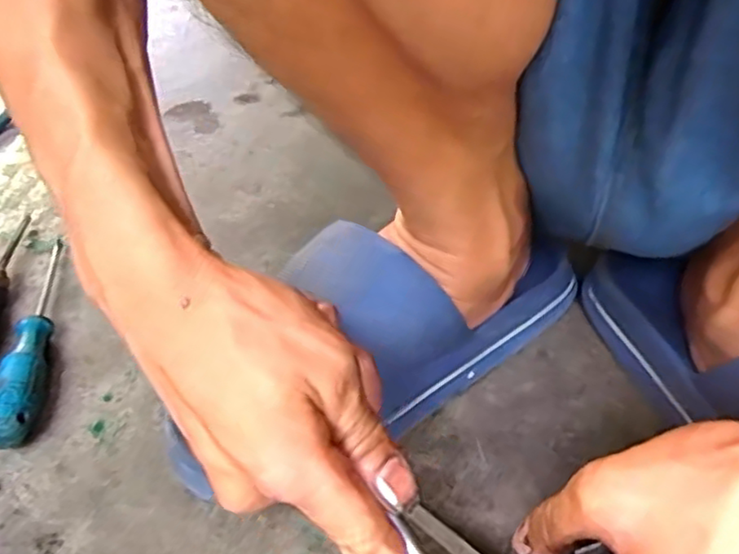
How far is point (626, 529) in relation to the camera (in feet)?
0.71

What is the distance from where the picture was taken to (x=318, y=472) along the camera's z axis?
21.9 centimetres

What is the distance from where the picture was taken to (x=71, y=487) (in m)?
0.34

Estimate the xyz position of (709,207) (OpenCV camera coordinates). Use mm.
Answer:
(143, -29, 278)

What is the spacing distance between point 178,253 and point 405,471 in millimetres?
117

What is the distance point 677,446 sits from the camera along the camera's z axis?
0.23m

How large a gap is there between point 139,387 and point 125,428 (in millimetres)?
32

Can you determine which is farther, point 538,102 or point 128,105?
point 538,102

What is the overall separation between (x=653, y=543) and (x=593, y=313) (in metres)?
0.23

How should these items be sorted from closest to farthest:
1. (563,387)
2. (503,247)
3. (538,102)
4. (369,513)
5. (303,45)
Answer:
(303,45), (369,513), (538,102), (503,247), (563,387)

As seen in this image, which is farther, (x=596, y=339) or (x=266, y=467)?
(x=596, y=339)

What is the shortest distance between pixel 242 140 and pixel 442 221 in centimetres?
38.0

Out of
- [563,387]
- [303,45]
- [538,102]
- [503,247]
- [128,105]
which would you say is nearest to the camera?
[303,45]

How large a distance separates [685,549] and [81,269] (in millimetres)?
231

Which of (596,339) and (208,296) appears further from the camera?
(596,339)

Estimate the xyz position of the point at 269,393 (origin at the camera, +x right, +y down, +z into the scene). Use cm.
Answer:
(-3.4, 4.0, 21.8)

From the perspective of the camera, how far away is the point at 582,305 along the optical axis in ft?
1.42

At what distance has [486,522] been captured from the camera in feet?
1.04

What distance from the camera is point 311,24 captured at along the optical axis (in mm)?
193

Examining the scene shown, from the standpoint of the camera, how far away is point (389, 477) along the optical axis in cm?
24.3

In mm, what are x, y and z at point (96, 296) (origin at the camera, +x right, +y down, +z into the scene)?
(-104, 8, 243)

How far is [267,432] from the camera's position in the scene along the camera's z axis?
0.706 ft
